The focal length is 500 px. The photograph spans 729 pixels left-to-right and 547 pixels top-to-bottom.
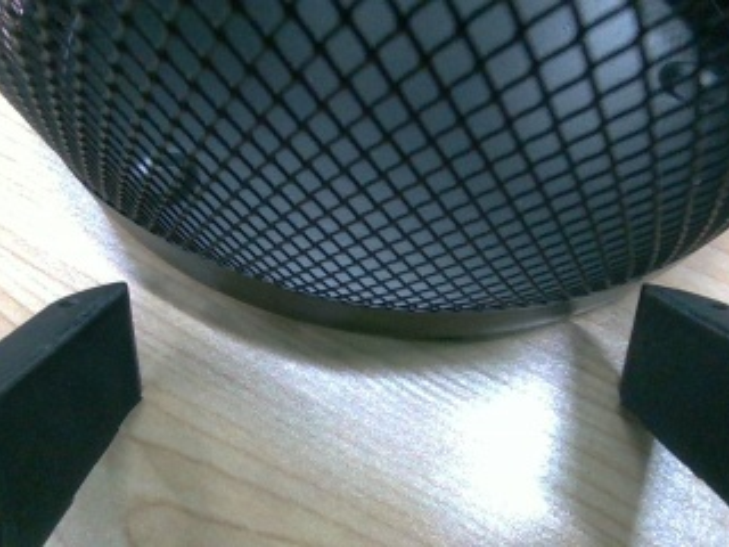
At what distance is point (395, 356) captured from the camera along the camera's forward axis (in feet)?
0.36

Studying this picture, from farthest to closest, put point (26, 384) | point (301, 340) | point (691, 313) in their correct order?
1. point (301, 340)
2. point (691, 313)
3. point (26, 384)

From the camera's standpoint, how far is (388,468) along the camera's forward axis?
0.10 metres

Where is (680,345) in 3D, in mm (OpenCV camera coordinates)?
(50, 11, 81)

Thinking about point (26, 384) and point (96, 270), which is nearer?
point (26, 384)

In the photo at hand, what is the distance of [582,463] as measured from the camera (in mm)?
102

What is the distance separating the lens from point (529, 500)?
3.86 inches

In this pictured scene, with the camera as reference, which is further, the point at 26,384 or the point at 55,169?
the point at 55,169

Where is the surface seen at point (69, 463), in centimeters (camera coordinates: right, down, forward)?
(-4.2, 2.7, 6.6)

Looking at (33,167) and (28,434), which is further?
(33,167)

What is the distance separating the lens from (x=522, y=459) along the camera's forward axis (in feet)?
0.33

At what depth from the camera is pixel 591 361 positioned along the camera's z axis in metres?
0.10

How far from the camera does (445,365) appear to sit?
0.352ft

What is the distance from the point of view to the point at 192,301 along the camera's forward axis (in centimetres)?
10.5

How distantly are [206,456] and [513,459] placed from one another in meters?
0.06

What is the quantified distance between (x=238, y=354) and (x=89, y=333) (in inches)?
1.53

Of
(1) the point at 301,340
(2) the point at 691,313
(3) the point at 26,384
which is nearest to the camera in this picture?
(3) the point at 26,384

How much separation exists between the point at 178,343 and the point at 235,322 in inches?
0.51

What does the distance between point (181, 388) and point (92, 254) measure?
0.04m

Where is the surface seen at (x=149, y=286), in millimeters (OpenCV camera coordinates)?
(-48, 3, 107)

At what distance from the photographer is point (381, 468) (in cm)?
9.9

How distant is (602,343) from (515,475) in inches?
1.23
